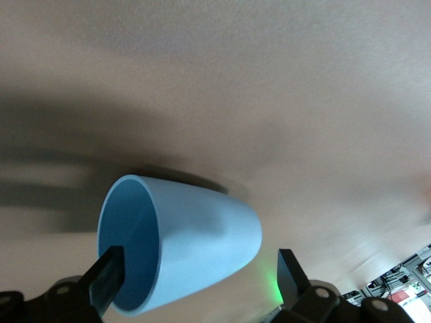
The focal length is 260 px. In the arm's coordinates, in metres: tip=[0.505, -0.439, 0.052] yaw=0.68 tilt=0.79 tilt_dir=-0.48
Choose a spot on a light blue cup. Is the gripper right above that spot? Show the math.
Light blue cup: pixel (176, 244)
Going straight down, the gripper lands at: (200, 263)
Offset right in the image ≈ -0.012 m
Offset up in the image ≈ 0.038 m
Image right, in the arm's axes = (cos(yaw), sin(yaw)) = (cos(0.68), sin(0.68)) = (0.778, 0.629)
Image up, in the arm's axes = (-sin(yaw), cos(yaw)) = (-0.629, 0.778)
Move = offset right × image right + offset up × image up = -0.012 × (0.778, 0.629) + 0.038 × (-0.629, 0.778) = (-0.033, 0.022) m
New position = tip + move = (0.505, -0.439) + (-0.033, 0.022) = (0.472, -0.417) m
Distance to move = √((-0.033)² + 0.022²) = 0.040 m
Lined up (within 0.02 m)? 0.040 ≥ 0.02, so no
